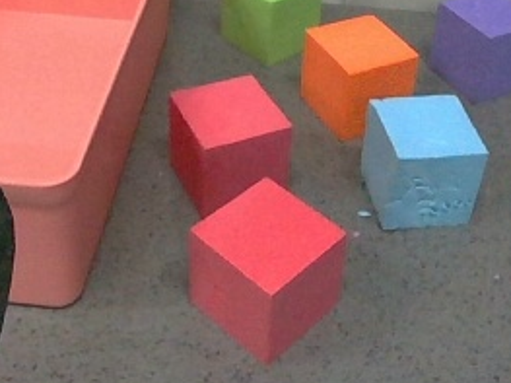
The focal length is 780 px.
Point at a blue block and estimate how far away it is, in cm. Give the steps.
Position in the image: (426, 154)
Edges: (420, 96), (429, 226)
Span in pixels = √((429 - 420)² + (226 - 96)²) = 130 px
Actual span ≈ 8.3 cm
Depth = focal length × actual span / span in pixels = 780 × 8.3 / 130 = 49.8 cm
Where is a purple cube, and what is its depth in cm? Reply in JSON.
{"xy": [486, 37], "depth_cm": 57.8}
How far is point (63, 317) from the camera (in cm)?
41.9
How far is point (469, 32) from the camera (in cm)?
59.6
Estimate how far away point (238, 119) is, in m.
0.478
